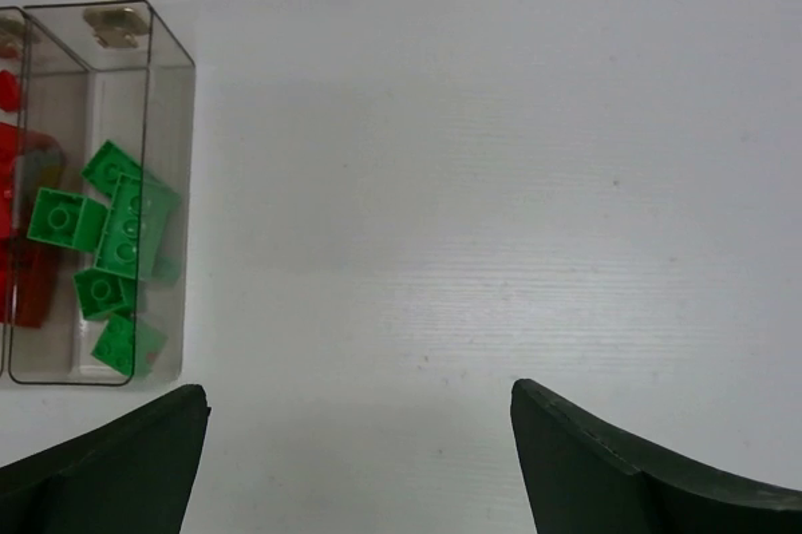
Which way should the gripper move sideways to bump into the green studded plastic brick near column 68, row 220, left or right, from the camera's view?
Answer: left
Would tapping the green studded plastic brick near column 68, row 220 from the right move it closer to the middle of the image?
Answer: no
